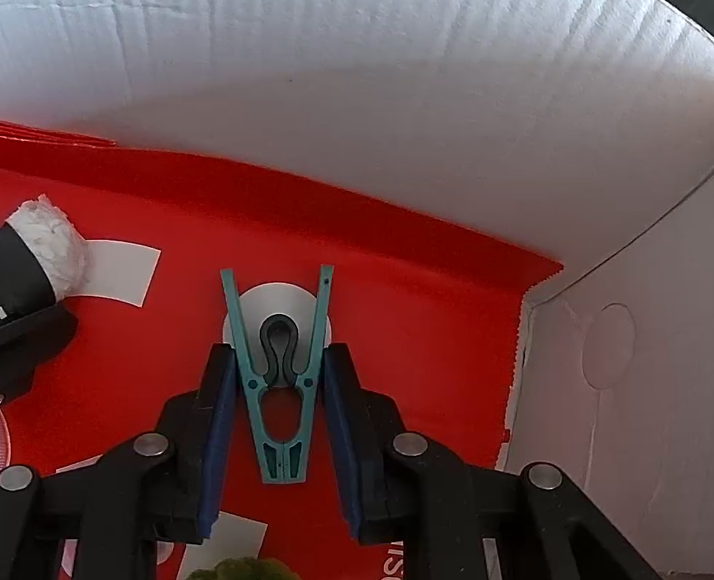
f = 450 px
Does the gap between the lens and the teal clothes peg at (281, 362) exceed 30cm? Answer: no
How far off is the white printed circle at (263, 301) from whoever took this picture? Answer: 13.2cm
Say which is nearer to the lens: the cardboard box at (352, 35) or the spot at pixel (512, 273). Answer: the cardboard box at (352, 35)
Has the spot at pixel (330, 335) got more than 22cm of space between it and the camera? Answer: no
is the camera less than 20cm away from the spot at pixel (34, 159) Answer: yes
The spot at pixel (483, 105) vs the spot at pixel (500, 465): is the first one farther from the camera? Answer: no
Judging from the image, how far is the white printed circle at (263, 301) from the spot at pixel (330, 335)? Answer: 2.3cm
